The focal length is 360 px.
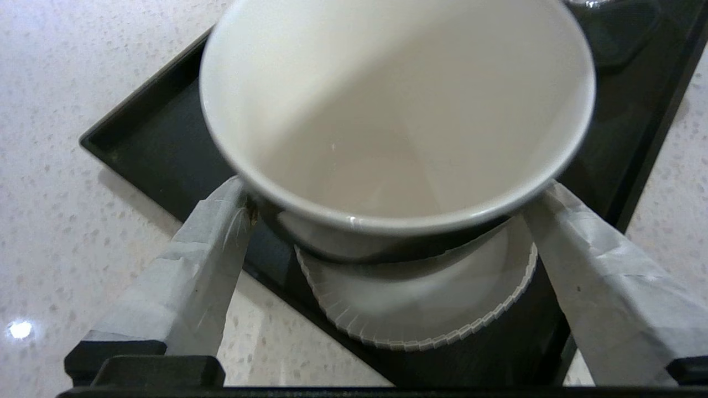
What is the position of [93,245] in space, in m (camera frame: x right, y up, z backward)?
(-0.139, -0.022, -0.189)

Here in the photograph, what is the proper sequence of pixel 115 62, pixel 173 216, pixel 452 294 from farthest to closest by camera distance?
pixel 115 62
pixel 173 216
pixel 452 294

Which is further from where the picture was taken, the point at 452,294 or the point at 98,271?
the point at 98,271

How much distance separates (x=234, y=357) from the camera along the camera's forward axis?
16.0cm

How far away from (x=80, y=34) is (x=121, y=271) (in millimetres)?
201

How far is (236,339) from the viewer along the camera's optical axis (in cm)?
16.3

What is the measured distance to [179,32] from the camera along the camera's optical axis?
25.9 cm

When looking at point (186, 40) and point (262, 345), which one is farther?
point (186, 40)

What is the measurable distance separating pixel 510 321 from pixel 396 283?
5.1cm

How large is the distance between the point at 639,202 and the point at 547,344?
0.303 feet

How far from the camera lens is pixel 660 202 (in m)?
0.179

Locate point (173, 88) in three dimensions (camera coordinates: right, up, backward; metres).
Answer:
(-0.112, 0.072, -0.221)

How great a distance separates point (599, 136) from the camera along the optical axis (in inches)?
7.50

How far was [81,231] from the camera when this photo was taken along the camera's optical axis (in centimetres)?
19.3

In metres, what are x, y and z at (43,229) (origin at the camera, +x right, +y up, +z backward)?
(-0.171, -0.013, -0.196)

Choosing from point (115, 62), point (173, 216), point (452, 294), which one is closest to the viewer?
point (452, 294)

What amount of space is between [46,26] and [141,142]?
0.163 meters

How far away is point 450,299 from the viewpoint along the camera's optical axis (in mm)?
147

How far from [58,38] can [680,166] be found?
1.355ft

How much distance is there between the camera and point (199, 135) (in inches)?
8.18

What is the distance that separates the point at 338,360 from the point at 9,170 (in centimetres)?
22.8

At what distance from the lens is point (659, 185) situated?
0.600 feet

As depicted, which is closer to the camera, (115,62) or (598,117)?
(598,117)
